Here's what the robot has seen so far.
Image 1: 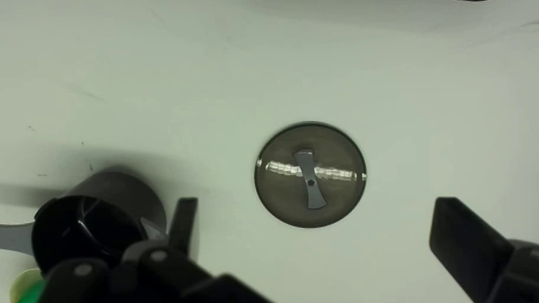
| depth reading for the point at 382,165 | 451 millimeters |
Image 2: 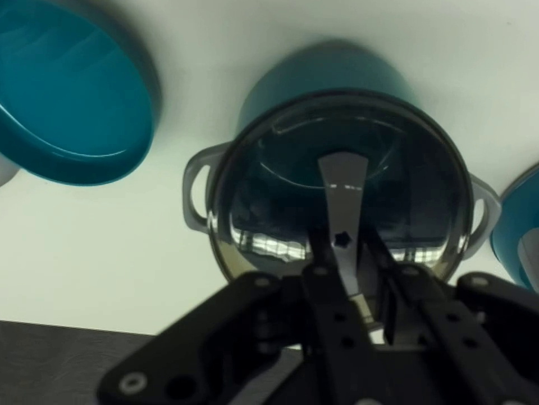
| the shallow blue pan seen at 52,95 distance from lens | 252 millimeters |
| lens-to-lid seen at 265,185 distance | 174 millimeters |
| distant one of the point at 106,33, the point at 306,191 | the point at 106,33 |
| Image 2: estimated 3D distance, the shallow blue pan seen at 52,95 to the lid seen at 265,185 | 164 millimeters |
